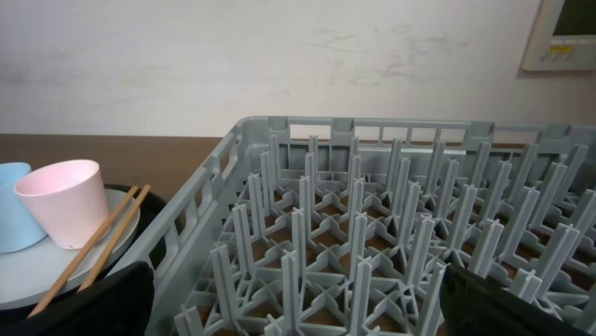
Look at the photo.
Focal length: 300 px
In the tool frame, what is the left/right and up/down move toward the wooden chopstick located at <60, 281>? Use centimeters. 21.8 cm left, 14.0 cm down
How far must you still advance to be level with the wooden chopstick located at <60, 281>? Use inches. 5.3 in
